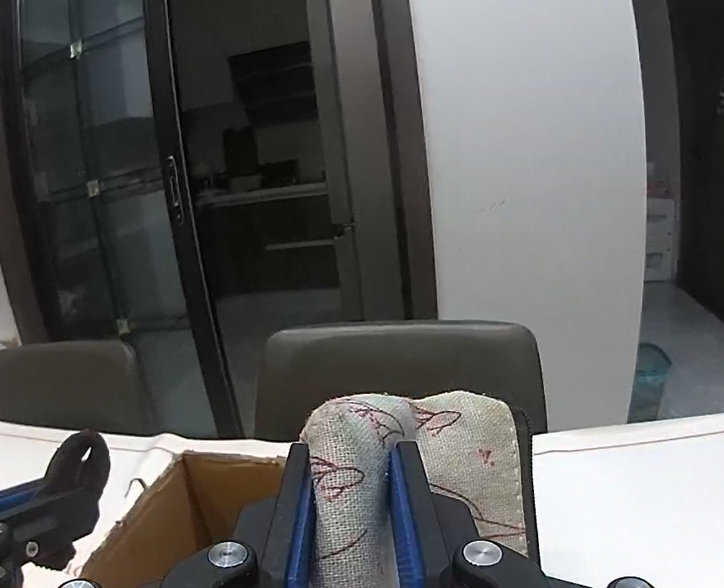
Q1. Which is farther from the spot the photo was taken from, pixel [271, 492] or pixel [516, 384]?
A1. pixel [516, 384]

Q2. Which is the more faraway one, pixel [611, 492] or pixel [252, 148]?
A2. pixel [252, 148]

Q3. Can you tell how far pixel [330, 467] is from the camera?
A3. 4.2 inches

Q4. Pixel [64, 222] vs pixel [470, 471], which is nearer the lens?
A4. pixel [470, 471]

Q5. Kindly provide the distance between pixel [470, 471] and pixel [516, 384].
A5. 19.9 inches

